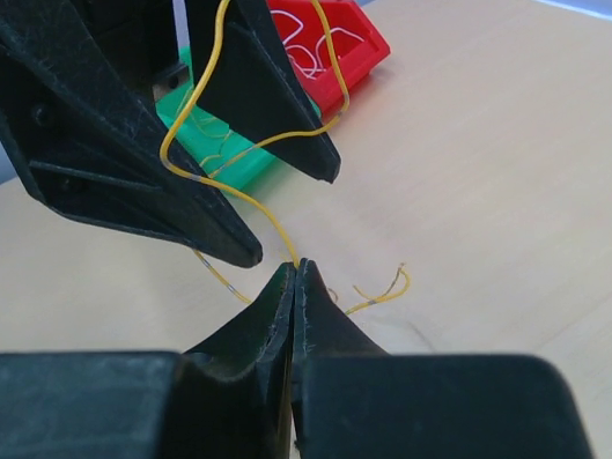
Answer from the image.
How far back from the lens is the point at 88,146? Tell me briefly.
About 15.0 centimetres from the camera.
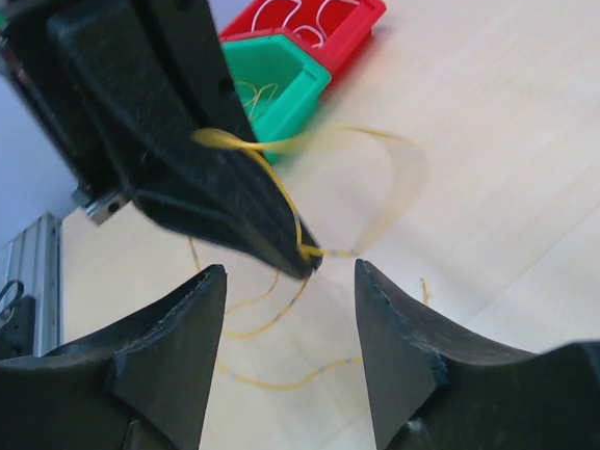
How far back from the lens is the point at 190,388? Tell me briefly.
About 10.3 centimetres from the camera.
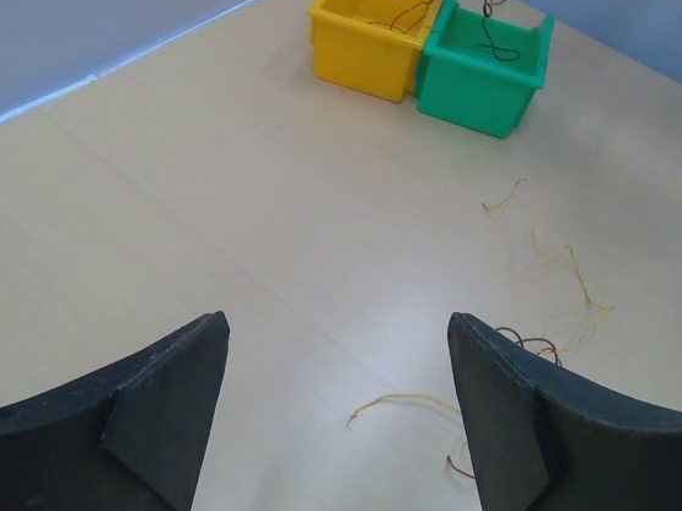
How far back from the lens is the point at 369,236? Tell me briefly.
About 42.7 centimetres from the camera.
